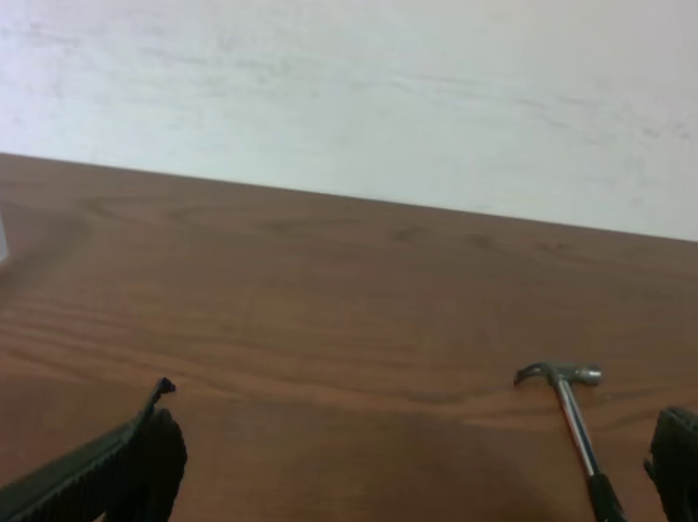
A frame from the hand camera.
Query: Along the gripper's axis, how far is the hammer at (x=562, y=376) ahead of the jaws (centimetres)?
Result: Looking down the gripper's axis, the fingertips are behind the hammer at (x=562, y=376) by 22.9 cm.
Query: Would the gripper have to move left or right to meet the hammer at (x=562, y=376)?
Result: With the gripper as reference, the hammer at (x=562, y=376) sits to the right.
